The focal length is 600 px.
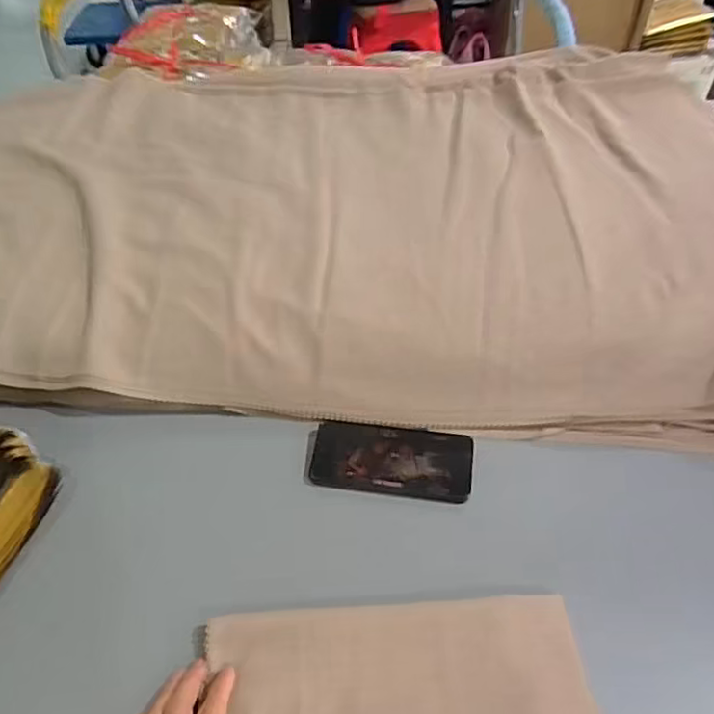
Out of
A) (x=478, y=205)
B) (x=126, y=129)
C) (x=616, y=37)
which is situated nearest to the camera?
(x=478, y=205)

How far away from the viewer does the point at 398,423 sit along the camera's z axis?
64.8 centimetres

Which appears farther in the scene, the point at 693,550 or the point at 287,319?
the point at 287,319

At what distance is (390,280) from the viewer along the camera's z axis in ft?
2.318

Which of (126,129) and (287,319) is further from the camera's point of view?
(126,129)

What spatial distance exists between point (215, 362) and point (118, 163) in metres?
0.395

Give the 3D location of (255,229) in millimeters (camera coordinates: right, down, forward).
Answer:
(-128, -150, 765)

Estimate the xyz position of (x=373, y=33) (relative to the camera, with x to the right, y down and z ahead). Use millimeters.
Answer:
(44, -1127, 2369)

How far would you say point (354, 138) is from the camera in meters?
0.965

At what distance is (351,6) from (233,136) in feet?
5.552

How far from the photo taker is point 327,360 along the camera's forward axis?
66.3cm

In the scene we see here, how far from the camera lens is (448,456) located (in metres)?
0.619

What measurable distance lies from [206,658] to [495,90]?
935 mm

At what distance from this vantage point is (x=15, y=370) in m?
0.663

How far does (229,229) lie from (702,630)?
666 mm

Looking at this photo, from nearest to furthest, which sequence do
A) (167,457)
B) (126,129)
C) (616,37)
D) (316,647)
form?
1. (316,647)
2. (167,457)
3. (126,129)
4. (616,37)

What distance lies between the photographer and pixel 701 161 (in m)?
0.897

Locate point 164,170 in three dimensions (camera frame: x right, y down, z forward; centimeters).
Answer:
(-26.9, -24.9, 86.0)

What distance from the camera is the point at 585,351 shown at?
2.184ft

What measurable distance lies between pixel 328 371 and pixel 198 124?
519mm

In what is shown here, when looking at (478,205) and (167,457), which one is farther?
(478,205)

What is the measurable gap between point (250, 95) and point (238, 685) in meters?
0.926

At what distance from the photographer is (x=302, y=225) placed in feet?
2.530
